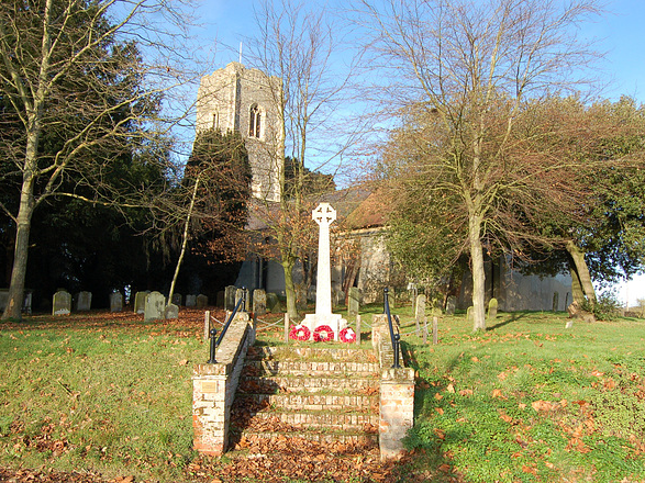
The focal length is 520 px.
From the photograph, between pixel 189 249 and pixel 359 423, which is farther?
pixel 189 249

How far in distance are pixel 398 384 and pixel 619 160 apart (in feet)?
36.1

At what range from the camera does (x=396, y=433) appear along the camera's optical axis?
7.23 metres

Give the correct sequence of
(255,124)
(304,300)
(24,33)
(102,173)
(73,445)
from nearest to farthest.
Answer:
1. (73,445)
2. (24,33)
3. (102,173)
4. (304,300)
5. (255,124)

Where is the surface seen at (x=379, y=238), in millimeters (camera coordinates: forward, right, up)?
(28013, 3057, 148)

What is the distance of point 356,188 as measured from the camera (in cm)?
1865

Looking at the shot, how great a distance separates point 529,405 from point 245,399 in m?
4.38

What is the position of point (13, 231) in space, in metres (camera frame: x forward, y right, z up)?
(19.59, -11.71, 0.40)

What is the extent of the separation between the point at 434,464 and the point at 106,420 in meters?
4.84

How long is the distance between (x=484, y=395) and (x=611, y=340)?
606 cm

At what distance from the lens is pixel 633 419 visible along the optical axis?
7590 millimetres

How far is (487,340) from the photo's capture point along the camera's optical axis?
41.6ft

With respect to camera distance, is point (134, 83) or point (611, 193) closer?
point (134, 83)

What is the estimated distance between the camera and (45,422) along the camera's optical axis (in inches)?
309

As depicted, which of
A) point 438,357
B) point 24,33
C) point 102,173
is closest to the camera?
point 438,357

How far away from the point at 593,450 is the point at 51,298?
73.2 feet

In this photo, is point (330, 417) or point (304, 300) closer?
point (330, 417)

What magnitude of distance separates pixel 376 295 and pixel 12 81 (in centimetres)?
2140

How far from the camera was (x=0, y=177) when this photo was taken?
54.5ft

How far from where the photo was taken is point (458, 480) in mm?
6532

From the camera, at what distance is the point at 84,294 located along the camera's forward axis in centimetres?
2113

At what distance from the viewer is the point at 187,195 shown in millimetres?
19412

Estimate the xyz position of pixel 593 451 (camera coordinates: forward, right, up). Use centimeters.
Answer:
(700, 360, -280)
